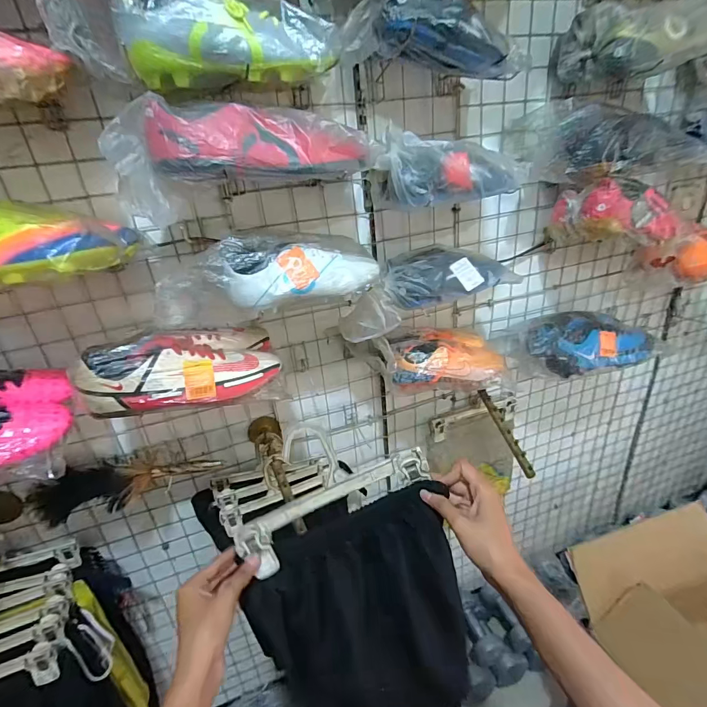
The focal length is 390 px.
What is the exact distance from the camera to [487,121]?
746 mm

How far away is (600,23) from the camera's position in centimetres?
61.2

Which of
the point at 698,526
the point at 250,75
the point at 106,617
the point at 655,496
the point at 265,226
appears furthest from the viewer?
the point at 655,496

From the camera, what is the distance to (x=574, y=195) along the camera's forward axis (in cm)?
74.1

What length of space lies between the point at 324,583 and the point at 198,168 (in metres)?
0.520

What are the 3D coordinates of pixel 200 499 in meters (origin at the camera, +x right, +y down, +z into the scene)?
(-0.315, 0.300, 0.811)

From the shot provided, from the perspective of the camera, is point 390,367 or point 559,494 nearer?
point 390,367

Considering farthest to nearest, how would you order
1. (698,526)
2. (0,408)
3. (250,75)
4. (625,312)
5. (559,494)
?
1. (559,494)
2. (625,312)
3. (698,526)
4. (0,408)
5. (250,75)

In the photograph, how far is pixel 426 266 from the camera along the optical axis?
0.672 metres

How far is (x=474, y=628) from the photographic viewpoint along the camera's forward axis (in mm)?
1235

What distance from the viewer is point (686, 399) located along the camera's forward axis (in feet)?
4.565

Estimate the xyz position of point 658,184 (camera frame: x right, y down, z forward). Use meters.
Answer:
(0.745, -0.414, 0.949)

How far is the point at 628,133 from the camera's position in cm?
67.6

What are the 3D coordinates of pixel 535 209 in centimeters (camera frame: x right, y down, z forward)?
(40.2, -31.8, 85.8)

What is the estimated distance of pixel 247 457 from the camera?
872 millimetres

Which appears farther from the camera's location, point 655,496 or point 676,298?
point 655,496

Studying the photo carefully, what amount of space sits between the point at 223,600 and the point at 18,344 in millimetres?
548

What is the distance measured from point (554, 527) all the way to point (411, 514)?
1233mm

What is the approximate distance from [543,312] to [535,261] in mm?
142

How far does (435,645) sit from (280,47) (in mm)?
764

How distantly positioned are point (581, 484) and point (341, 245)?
1254 mm

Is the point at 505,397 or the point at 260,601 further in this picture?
the point at 505,397

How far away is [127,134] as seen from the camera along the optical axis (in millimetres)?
464
